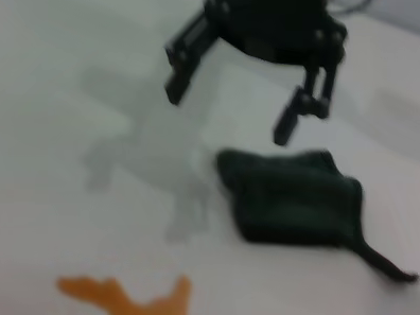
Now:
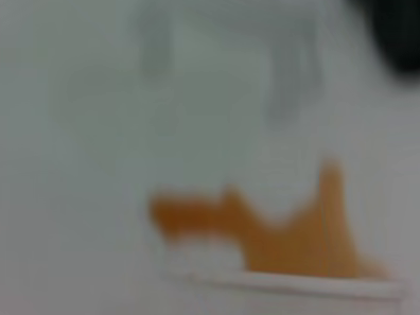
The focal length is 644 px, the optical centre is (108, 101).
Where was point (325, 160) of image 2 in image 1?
[183, 279]
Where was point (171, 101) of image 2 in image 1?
[85, 214]
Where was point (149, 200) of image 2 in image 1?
[56, 278]
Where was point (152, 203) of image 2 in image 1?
[57, 279]
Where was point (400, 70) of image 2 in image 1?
[246, 240]
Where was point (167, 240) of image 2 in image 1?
[60, 304]
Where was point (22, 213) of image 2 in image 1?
out of view
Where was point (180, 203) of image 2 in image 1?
[76, 282]
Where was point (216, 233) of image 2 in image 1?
[96, 308]
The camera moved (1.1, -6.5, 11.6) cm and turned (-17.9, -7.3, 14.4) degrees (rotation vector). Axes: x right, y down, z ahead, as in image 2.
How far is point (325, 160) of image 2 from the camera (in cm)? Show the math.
Match in image 1: (183, 279)
Lens distortion: small
Corrected for the turn = (183, 279) rotated by (17.9, 7.3, -14.4) degrees = (281, 43)
Shift in y = 43 − 160 = -117 px
Pixels from centre = 43 − 101 = -58 px
Depth = (focal length × move down − pixels from centre × move ahead) / shift = (644 × (-6.5) − (-58) × 11.6) / (-117) = (-4186 − (-672.8)) / (-117) = -3513.2 / (-117) = 30.0 cm
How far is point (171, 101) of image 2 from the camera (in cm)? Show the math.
Match in image 1: (85, 214)
Lens distortion: small
Corrected for the turn = (85, 214) rotated by (17.9, 7.3, -14.4) degrees = (170, 5)
Shift in y = 5 − 101 = -96 px
Pixels from centre = 5 − 101 = -96 px
Depth = (focal length × move down − pixels from centre × move ahead) / shift = (644 × (-6.5) − (-96) × 11.6) / (-96) = (-4186 − (-1113.6)) / (-96) = -3072.4 / (-96) = 32.0 cm
